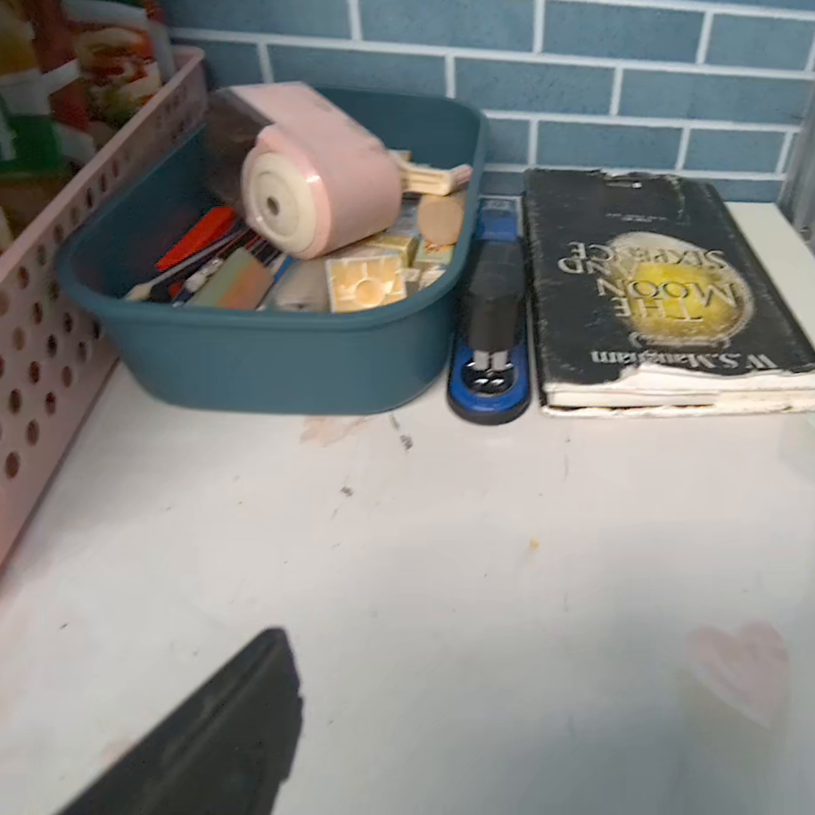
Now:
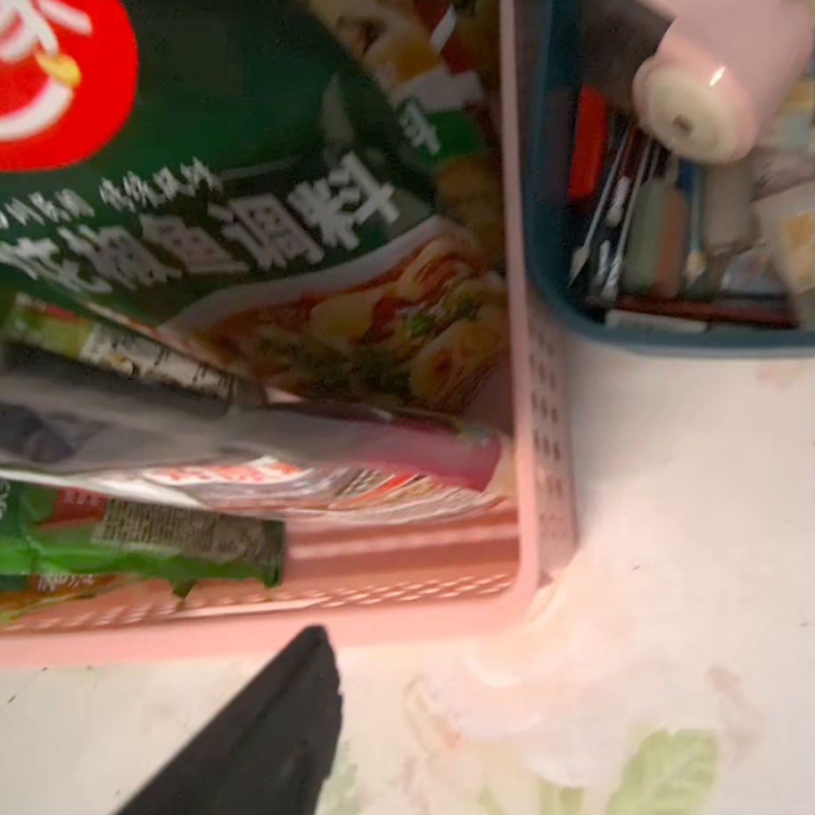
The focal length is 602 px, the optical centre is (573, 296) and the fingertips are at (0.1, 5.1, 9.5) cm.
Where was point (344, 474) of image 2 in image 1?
out of view
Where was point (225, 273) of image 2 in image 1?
out of view
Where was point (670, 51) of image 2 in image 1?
[269, 142]
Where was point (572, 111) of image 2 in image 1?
[193, 220]
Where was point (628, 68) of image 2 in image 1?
[242, 170]
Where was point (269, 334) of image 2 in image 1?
out of view
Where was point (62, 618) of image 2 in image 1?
out of view
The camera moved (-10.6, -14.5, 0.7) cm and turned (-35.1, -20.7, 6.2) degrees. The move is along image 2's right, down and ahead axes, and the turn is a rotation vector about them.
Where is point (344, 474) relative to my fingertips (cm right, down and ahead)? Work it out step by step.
In image 1: out of view, so can't triangulate
Estimated depth ≈ 14.2 cm
Right of the camera ≈ -5.4 cm
Down from the camera ≈ 3.9 cm
From the fingertips = (right, down, depth) - fingertips = (-5.4, 3.9, 14.2) - (0.1, 5.1, 9.5) = (-5.5, -1.2, 4.7) cm
Would the fingertips close on that exact spot? no
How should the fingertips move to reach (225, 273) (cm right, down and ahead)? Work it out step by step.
In image 1: out of view, so can't triangulate
Estimated depth ≈ 18.2 cm
Right of the camera = (x - centre x) × depth / focal length = (225 - 573) × 18.2 / 602 = -10.5 cm
Down from the camera = (y - centre y) × depth / focal length = (273 - 296) × 18.2 / 602 = -0.7 cm
From the fingertips = (right, down, depth) - fingertips = (-10.5, -0.7, 18.2) - (0.1, 5.1, 9.5) = (-10.6, -5.8, 8.7) cm
Would the fingertips close on that exact spot? no
